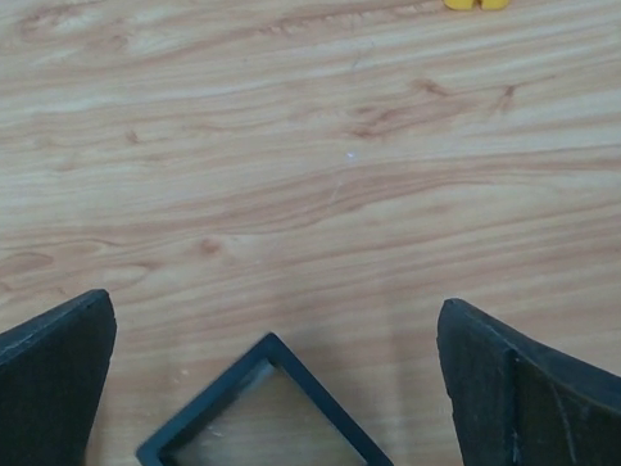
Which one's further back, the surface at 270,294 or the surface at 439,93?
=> surface at 439,93
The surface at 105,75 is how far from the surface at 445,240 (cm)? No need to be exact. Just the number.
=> 22
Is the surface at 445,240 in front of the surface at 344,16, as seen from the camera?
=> yes
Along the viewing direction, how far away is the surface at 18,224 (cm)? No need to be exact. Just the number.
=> 28
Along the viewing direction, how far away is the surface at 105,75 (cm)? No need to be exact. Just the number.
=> 32
